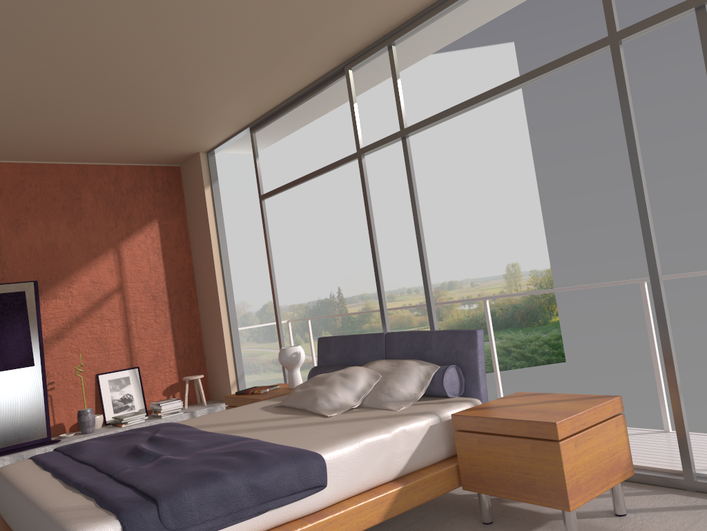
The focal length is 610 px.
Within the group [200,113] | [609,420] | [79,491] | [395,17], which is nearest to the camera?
[79,491]

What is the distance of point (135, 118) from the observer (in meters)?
5.66

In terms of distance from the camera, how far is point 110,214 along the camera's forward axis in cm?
694

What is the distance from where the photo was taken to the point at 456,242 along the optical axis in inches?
940

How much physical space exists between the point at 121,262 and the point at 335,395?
4.17 meters

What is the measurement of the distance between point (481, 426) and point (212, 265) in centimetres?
469

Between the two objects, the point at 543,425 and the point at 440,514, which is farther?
the point at 440,514

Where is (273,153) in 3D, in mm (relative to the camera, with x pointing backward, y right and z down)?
(-24239, -3157, -4442)

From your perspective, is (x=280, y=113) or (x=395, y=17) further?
(x=280, y=113)

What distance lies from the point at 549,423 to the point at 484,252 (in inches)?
849

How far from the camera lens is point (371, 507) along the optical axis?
9.23ft

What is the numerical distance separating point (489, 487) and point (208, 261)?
16.1 feet

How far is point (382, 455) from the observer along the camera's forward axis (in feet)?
9.72

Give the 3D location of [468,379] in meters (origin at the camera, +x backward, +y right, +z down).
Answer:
(-3.65, 0.69, 0.68)

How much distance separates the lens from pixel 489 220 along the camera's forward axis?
23875mm

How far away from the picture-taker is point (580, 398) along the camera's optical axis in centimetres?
308

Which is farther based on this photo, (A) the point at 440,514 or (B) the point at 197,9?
(B) the point at 197,9

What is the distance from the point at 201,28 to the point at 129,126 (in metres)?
2.11

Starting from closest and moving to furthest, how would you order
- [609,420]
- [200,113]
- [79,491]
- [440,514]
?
[79,491] → [609,420] → [440,514] → [200,113]

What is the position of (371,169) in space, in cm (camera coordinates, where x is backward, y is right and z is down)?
(-2410, 72, -376)

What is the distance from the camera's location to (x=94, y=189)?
6.87 meters

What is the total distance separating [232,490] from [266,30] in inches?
123

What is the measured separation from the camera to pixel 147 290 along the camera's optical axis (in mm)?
7081
